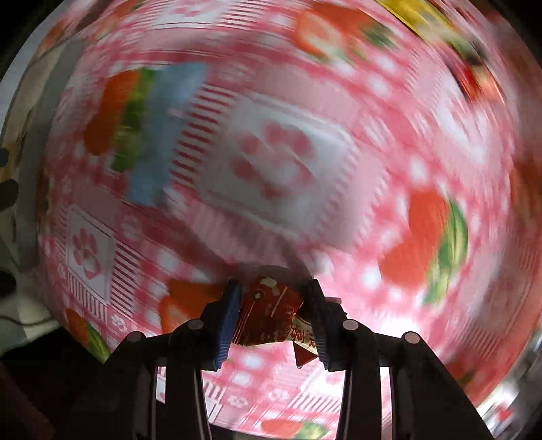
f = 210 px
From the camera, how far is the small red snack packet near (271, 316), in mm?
110 millimetres
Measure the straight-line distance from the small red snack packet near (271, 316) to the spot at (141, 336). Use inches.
2.7 inches
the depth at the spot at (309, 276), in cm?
13.2 centimetres
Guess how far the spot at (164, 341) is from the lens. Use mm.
67 millimetres
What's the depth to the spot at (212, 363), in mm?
61 millimetres
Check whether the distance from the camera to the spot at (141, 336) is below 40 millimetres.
nope
